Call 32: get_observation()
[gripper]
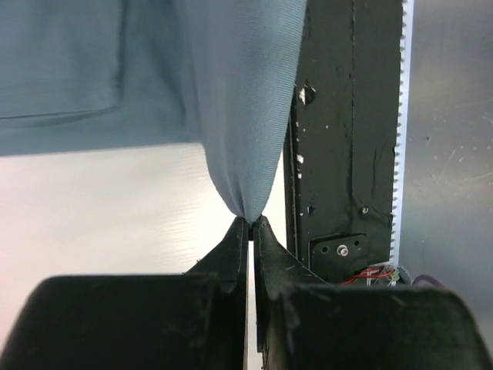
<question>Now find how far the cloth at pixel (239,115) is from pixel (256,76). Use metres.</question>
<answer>Close to 0.017 metres.</answer>
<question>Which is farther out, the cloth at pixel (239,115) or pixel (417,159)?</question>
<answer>I'd go with pixel (417,159).</answer>
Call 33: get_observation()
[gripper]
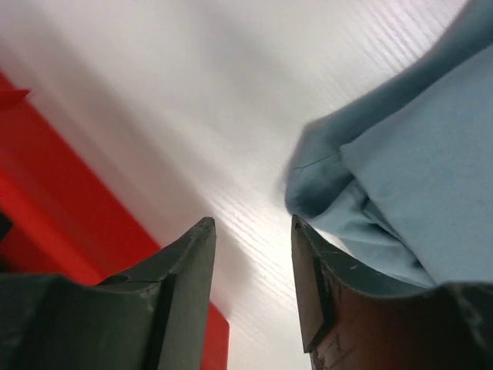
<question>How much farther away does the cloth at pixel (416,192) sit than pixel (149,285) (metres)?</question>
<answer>That's about 0.119 metres.</answer>
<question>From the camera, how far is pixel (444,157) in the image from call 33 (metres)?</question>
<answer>About 0.179 metres from the camera.</answer>
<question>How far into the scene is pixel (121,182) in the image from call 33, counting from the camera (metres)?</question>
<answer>Somewhere near 0.209 metres.</answer>
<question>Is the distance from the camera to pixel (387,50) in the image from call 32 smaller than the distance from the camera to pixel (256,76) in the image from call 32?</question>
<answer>no</answer>
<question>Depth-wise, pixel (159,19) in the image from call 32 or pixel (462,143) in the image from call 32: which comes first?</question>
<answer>Closer: pixel (159,19) in the image from call 32</answer>
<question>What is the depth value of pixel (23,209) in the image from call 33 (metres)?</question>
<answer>Somewhere near 0.131 metres.</answer>
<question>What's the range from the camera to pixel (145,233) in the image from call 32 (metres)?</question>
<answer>Close to 0.305 metres.</answer>
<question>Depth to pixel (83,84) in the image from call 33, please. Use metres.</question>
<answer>Around 0.189 metres.</answer>
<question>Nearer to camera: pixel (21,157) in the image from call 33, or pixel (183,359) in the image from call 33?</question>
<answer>Going with pixel (183,359) in the image from call 33.</answer>
